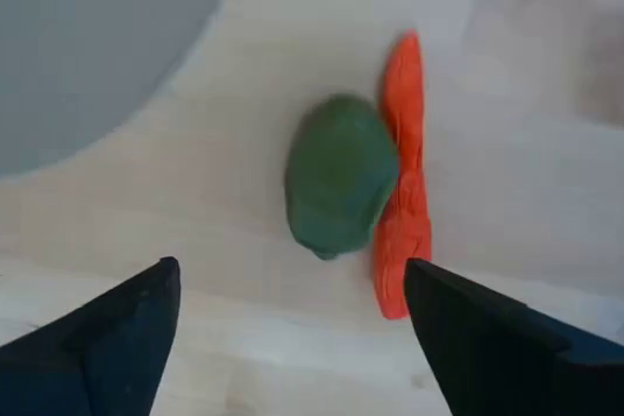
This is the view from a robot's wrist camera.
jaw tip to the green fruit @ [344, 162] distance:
0.06m
